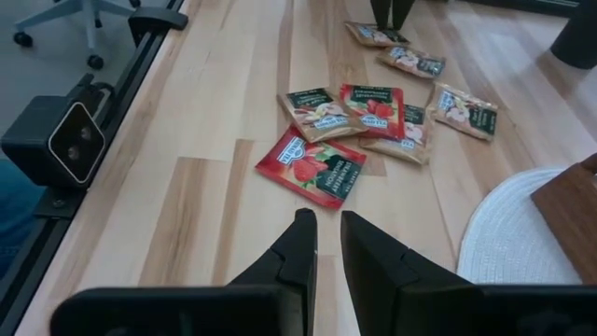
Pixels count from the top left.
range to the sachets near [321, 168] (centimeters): 25
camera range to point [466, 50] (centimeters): 41
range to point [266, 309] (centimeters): 4
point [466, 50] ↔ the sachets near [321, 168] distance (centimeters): 31
